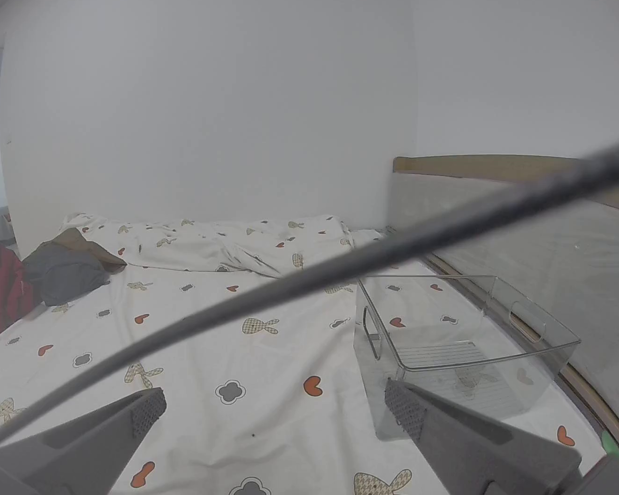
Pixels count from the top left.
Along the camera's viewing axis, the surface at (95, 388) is 27.4 cm out.
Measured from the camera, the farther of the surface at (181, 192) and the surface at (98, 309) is the surface at (181, 192).
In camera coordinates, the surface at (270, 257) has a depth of 77.1 cm.
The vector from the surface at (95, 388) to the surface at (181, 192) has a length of 118.1 cm.
